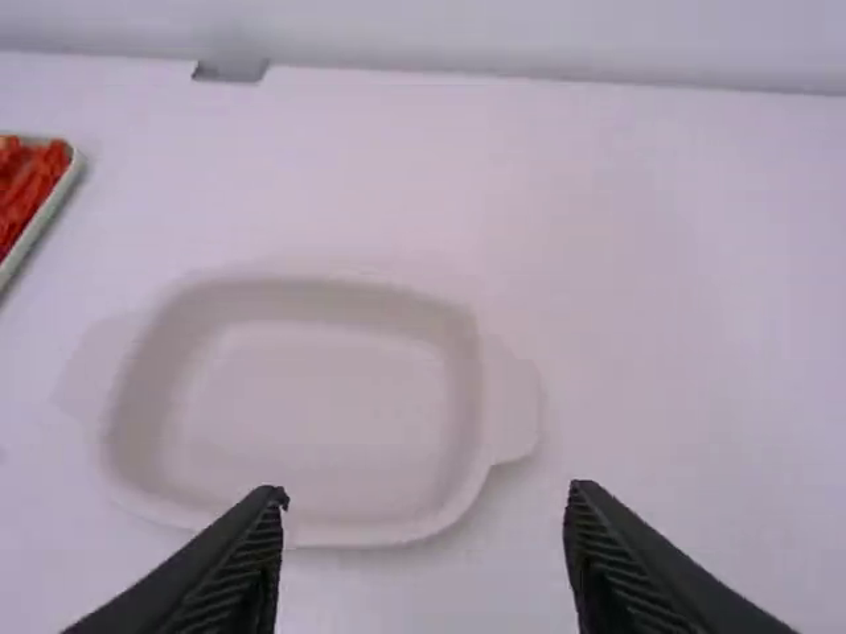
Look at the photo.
Q1. Give an estimate of the overall length of the shallow white dish near x=365, y=396. Report lengths in centimetres. Return JSON.
A1. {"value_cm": 23.5}

Q2. Checking: how far is the shallow white dish near x=365, y=396 from my camera right now? Report lengths in centimetres. Return JSON.
A2. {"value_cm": 29.6}

